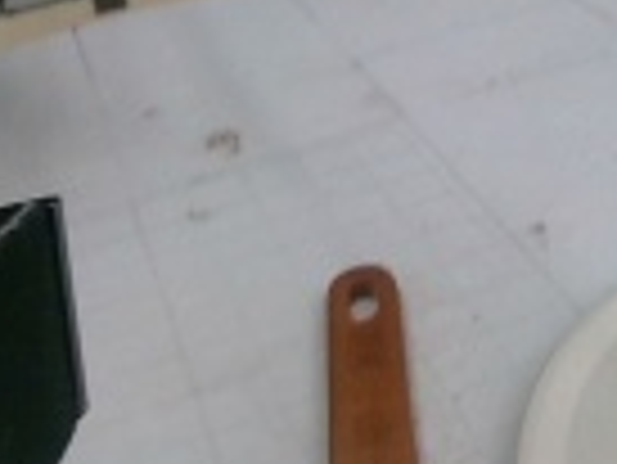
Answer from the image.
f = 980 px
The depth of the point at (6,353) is 88 mm.
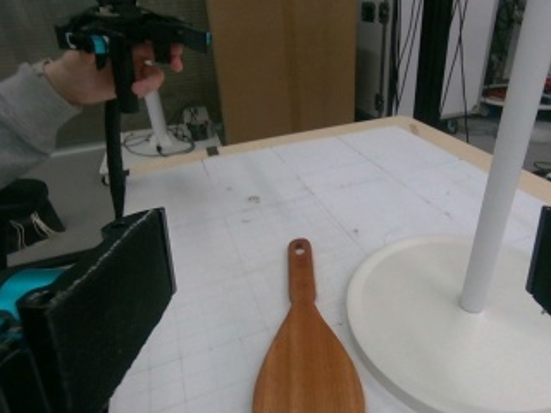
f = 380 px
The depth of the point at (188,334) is 324 mm.
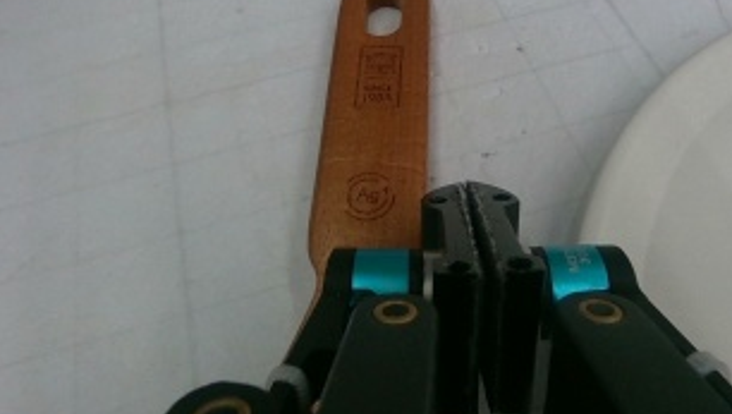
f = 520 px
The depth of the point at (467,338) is 72 mm.
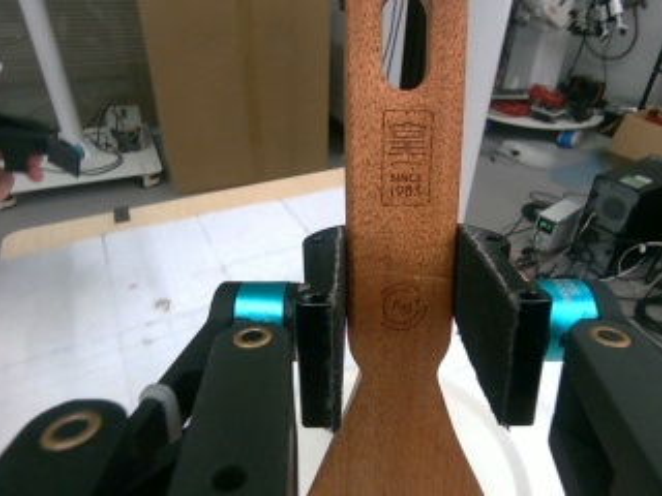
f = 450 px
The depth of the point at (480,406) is 376 mm.
